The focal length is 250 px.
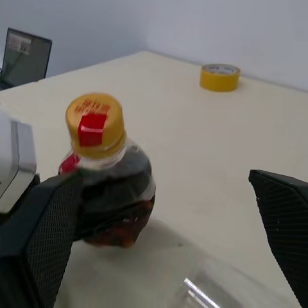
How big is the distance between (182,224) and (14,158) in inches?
7.68

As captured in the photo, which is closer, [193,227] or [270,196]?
[270,196]

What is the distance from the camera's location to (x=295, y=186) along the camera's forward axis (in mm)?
79

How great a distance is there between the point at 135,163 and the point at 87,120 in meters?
0.047

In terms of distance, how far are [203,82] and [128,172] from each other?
0.475 metres

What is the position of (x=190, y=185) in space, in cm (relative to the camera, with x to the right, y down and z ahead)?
(4.5, 3.9, 31.8)

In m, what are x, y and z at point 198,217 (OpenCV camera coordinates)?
(0.048, 0.069, 0.277)

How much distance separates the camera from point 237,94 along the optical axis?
55.7cm

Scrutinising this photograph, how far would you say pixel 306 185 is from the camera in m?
0.080

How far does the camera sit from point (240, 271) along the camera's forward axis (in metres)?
0.230

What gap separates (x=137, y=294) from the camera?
21.0cm

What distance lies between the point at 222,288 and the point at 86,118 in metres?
0.188

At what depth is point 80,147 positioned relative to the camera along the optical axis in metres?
0.125

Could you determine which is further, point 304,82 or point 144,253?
point 304,82

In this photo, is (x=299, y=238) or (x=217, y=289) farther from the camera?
(x=217, y=289)

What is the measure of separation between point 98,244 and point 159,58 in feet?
2.174

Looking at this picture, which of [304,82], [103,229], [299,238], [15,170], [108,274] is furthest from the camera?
[304,82]

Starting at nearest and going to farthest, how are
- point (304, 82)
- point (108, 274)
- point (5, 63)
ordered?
point (108, 274) → point (304, 82) → point (5, 63)

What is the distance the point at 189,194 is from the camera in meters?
0.305

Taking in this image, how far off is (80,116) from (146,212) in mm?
98

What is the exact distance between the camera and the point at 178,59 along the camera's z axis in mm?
739

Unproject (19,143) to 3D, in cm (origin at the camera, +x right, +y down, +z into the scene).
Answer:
(-6.7, -0.6, 12.3)

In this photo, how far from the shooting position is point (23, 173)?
0.117 meters
